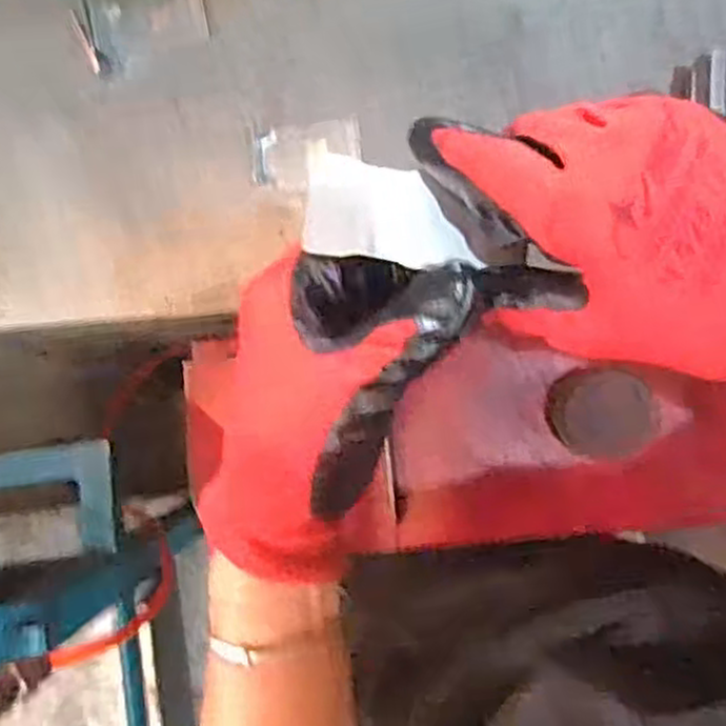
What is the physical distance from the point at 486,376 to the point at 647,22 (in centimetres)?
23.8

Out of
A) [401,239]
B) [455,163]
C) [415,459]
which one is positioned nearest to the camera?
[455,163]

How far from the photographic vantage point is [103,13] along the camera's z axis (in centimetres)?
45.5

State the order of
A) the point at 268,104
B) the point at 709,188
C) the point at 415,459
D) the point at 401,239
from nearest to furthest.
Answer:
the point at 709,188
the point at 401,239
the point at 268,104
the point at 415,459

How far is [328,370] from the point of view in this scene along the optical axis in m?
0.28

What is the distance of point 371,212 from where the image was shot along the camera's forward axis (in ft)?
0.96

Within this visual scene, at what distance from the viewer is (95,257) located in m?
0.47

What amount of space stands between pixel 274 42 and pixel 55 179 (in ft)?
0.50

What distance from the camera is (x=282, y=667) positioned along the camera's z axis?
1.050ft

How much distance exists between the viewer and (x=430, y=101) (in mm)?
463

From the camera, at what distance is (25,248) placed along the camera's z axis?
46.8 centimetres

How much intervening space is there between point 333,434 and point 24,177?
29.9 cm

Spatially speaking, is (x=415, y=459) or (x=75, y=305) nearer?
(x=75, y=305)

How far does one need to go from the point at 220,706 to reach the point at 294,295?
0.16 meters

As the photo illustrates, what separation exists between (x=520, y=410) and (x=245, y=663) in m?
0.30

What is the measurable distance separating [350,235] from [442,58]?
0.22m

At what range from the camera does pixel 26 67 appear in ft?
1.53

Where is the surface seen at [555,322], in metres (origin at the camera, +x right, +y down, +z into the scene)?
(0.063, -0.014, 0.274)

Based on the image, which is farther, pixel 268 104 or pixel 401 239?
pixel 268 104

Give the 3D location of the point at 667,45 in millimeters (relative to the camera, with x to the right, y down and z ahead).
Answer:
(170, -179, 453)

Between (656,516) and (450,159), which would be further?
(656,516)

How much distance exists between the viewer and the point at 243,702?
315 mm

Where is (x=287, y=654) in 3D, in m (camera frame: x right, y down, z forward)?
(-0.030, 0.111, 0.321)
